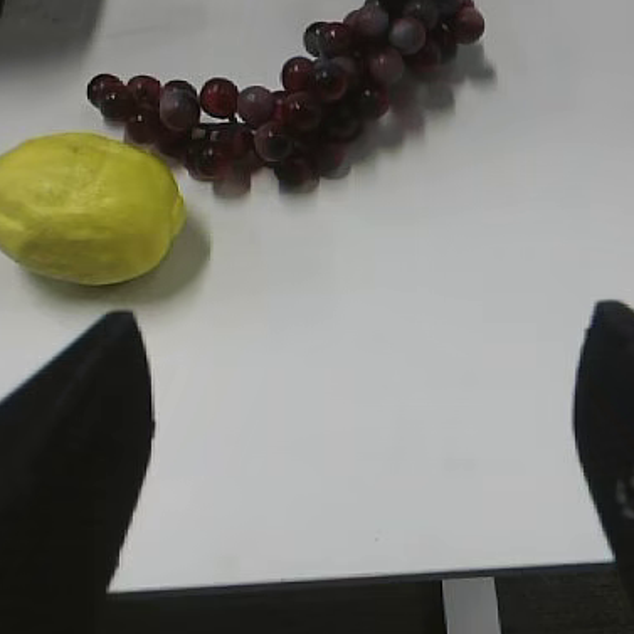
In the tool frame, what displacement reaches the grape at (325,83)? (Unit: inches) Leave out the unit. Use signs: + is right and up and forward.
(-0.6, -1.2, 10.1)
